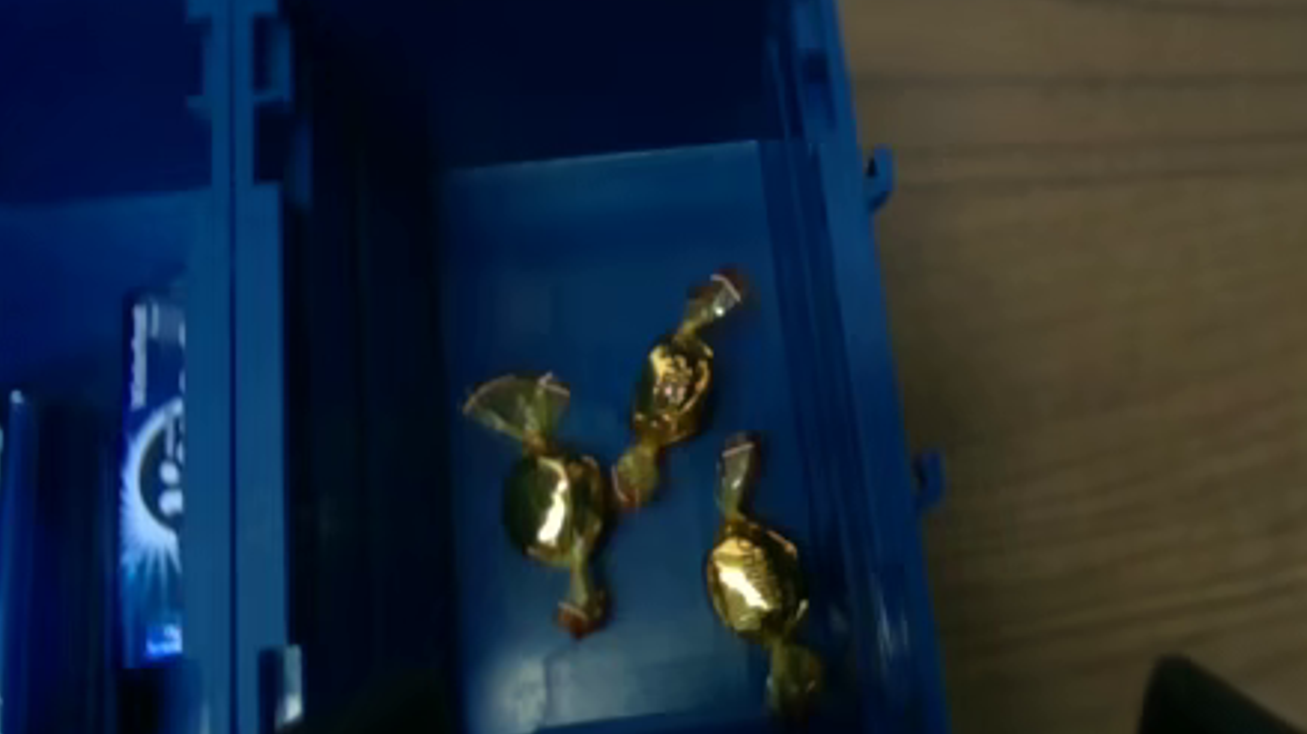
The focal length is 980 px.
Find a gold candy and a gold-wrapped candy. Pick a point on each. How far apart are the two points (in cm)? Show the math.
Gold candy: pixel (553, 493), depth ≈ 21.1 cm
Gold-wrapped candy: pixel (678, 371), depth ≈ 22.0 cm
Offset across the image ≈ 3.7 cm
Depth offset = 22.0 − 21.1 = 0.9 cm
Distance = √(offset across the image² + depth offset²) = √(3.7² + 0.9²) = 3.8 cm
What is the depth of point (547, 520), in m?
0.210
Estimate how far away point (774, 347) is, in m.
0.234
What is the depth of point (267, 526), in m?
0.140
